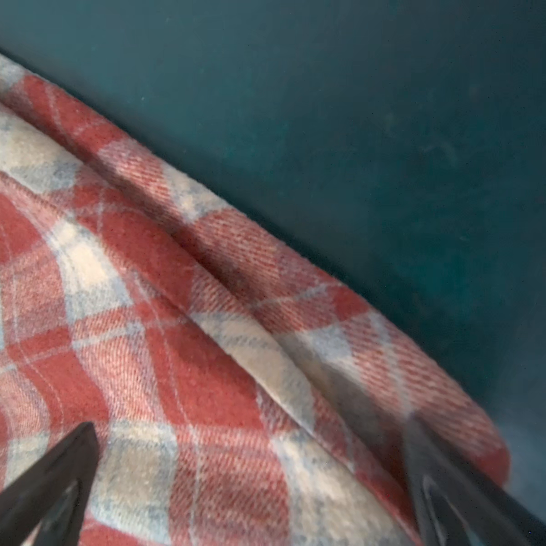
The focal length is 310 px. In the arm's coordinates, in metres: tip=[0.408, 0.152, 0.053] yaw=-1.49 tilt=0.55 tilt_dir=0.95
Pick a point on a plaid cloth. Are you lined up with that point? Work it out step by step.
Plaid cloth: pixel (50, 289)
Where the gripper would land: (253, 424)
Offset right in the image ≈ -0.113 m
Offset up in the image ≈ 0.032 m
Image right, in the arm's axes = (cos(yaw), sin(yaw)) = (cos(-1.49), sin(-1.49)) = (0.081, -0.997)
Image up, in the arm's axes = (-sin(yaw), cos(yaw)) = (0.997, 0.081)
Move = offset right × image right + offset up × image up = -0.113 × (0.081, -0.997) + 0.032 × (0.997, 0.081) = (0.023, 0.115) m
Target = tip + move = (0.408, 0.152) + (0.023, 0.115) = (0.431, 0.267) m
Length of the move = √(0.023² + 0.115²) = 0.117 m
Lined up (within 0.02 m)? 0.117 ≥ 0.02, so no
